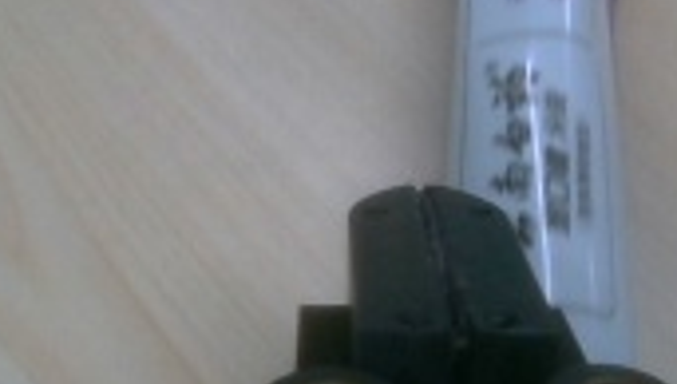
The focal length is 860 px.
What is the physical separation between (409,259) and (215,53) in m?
0.09

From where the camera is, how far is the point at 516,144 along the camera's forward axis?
139 millimetres

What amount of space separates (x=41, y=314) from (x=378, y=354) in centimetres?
9.1

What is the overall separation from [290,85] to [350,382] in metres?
0.10

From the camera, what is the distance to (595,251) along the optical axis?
13.5 cm

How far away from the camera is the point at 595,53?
145mm

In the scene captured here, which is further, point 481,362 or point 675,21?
point 675,21

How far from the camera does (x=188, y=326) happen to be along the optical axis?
0.490ft

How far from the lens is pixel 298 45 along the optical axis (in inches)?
6.75

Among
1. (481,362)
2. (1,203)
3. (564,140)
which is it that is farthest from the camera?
(1,203)

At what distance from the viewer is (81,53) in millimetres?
171

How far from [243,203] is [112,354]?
35 millimetres

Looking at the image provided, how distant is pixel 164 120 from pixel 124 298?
36 millimetres

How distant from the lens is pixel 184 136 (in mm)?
164

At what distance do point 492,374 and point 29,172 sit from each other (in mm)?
113

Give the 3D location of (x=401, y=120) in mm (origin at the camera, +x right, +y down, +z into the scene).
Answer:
(12, -14, 165)

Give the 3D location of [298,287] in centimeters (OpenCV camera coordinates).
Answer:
(-0.7, 1.7, 15.2)

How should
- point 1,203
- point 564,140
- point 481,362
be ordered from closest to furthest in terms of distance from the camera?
point 481,362, point 564,140, point 1,203

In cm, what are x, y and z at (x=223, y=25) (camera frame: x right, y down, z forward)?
(-2.3, -3.3, 17.3)

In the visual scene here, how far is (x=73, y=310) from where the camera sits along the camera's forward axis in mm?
150

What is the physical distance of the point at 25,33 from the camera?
0.17 metres

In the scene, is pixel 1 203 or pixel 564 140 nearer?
pixel 564 140
